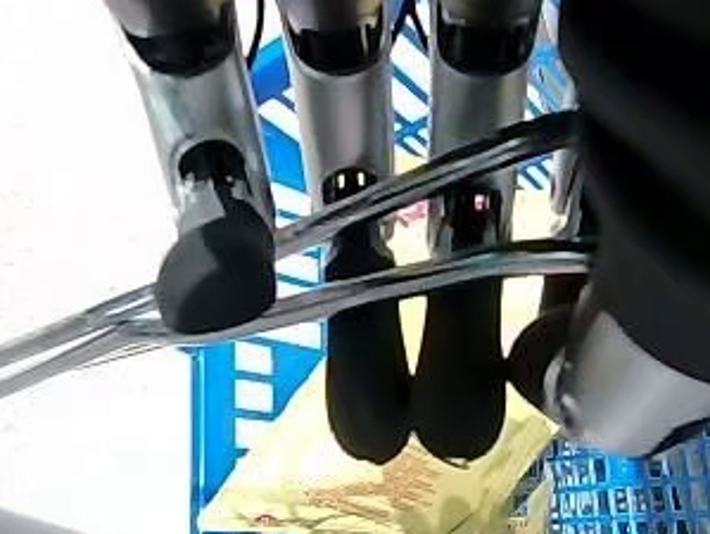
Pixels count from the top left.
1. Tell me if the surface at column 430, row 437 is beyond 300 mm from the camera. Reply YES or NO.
NO
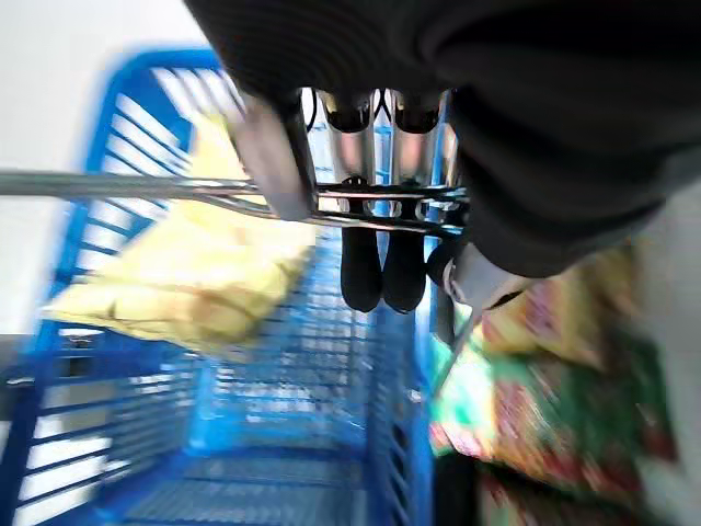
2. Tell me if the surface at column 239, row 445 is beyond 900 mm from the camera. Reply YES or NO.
NO
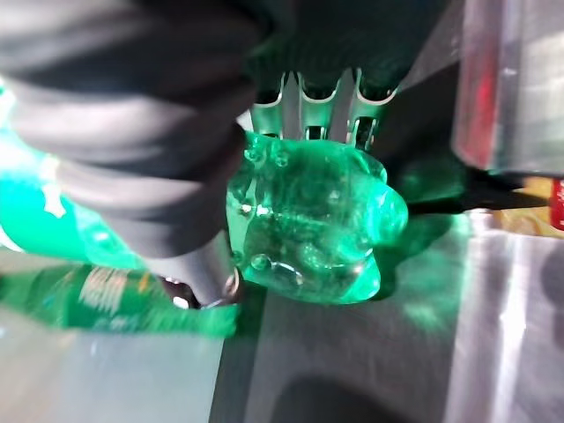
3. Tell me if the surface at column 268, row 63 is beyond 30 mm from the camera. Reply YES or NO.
YES
